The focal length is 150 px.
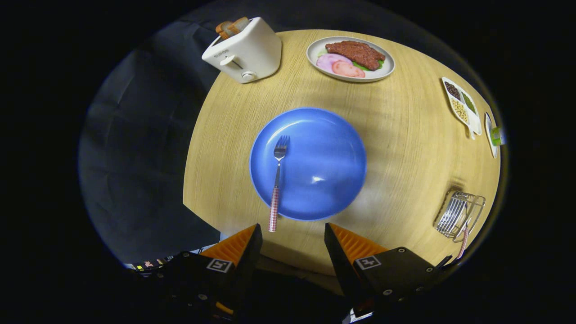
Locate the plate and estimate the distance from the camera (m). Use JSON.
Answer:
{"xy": [314, 148], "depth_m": 0.258}

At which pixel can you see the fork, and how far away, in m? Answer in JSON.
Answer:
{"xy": [277, 180], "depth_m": 0.256}

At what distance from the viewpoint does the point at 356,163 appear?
0.742ft

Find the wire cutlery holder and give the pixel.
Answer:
(458,213)

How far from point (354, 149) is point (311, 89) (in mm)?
173

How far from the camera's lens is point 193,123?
2.211 feet

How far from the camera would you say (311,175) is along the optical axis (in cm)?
26.1

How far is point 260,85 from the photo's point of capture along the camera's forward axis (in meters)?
0.315

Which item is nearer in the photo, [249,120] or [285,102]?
[285,102]

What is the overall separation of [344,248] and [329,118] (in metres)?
0.225

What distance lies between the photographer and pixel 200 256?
2.49 inches

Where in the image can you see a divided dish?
(462,105)

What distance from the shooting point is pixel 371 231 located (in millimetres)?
223

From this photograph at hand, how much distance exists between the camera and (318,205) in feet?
0.810

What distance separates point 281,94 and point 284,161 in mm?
178

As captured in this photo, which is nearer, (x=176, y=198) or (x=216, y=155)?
(x=216, y=155)

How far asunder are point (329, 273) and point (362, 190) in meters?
0.234

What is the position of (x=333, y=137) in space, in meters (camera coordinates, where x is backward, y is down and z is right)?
(-0.244, -0.062, 0.072)

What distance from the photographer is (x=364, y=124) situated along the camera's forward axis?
0.235 meters

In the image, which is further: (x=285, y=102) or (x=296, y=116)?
(x=285, y=102)

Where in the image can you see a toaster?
(245, 51)

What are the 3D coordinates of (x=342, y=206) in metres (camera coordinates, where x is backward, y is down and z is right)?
(-0.219, 0.070, 0.081)
